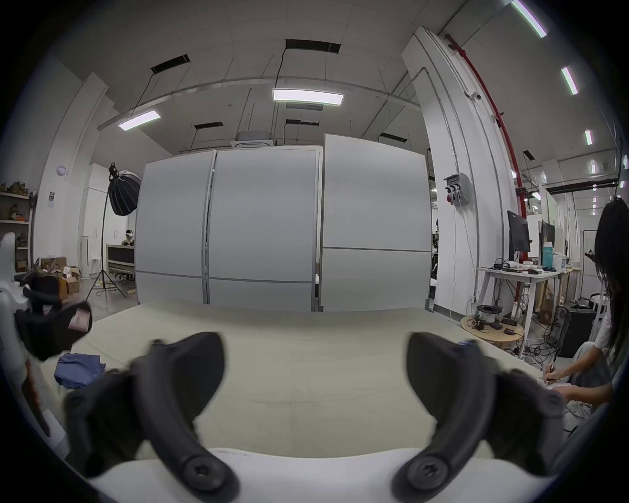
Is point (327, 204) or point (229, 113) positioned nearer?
point (327, 204)

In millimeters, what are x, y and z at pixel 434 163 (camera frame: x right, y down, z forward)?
(1892, -1389, 2314)

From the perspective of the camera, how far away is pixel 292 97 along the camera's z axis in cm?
249.5

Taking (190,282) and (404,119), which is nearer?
(190,282)

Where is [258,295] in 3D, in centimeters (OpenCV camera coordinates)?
(-49.2, 37.9, 156.1)

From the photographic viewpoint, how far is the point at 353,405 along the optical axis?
0.394 metres

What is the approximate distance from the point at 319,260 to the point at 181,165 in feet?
5.566

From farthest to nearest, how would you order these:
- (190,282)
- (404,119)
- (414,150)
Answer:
(414,150)
(404,119)
(190,282)

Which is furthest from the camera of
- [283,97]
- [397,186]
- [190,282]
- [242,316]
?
[283,97]

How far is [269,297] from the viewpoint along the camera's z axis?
157.1 cm

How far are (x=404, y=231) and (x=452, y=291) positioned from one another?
4.114 ft

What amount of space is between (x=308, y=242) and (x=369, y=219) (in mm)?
592

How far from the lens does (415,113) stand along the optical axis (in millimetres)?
4459

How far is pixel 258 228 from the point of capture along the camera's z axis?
61.28 inches

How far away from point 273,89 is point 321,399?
145.87 inches

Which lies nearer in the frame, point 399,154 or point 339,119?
point 399,154

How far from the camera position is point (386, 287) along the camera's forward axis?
1671 millimetres

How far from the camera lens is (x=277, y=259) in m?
1.576

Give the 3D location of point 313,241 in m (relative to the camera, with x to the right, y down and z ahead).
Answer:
(-0.011, -0.094, 1.602)

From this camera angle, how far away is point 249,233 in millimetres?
1549

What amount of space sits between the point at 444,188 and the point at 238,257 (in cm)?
279.7

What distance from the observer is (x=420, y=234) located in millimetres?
1712

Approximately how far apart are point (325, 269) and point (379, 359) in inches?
40.42
